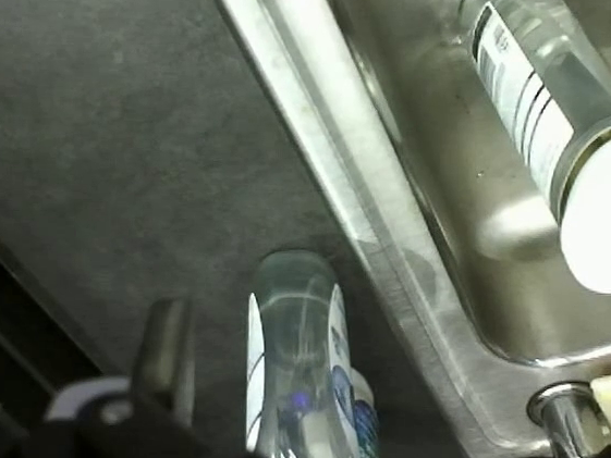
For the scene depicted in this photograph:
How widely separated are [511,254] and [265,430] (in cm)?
24.5

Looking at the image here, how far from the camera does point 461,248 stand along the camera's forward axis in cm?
48.4

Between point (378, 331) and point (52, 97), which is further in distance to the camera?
point (378, 331)

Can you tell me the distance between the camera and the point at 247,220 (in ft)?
1.383

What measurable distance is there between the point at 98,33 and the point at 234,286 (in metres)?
0.164

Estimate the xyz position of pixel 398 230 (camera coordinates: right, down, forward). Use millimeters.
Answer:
(48, 1, 419)

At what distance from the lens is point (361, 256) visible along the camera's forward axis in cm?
43.1

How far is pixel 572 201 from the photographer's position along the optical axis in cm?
32.5

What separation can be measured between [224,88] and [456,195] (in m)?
0.206

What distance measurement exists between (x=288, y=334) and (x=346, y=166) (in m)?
0.090

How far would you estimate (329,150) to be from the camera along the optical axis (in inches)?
15.18

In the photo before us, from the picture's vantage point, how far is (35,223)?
0.417 meters

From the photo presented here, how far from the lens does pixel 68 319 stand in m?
0.461

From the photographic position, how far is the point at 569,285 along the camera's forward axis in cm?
47.3

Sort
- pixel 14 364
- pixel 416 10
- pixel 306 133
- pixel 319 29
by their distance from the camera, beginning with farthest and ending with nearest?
1. pixel 416 10
2. pixel 14 364
3. pixel 306 133
4. pixel 319 29

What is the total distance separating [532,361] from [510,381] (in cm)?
1.9

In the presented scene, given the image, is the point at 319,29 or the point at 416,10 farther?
the point at 416,10

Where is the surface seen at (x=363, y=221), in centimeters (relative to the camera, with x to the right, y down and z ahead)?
(2.9, -0.4, 41.5)

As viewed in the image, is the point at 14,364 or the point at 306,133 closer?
the point at 306,133

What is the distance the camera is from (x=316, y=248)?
0.437 m

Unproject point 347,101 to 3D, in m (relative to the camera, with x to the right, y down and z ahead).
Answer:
(0.019, -0.059, 0.370)

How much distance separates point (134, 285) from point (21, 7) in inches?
6.59

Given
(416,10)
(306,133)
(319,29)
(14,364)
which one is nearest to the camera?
(319,29)
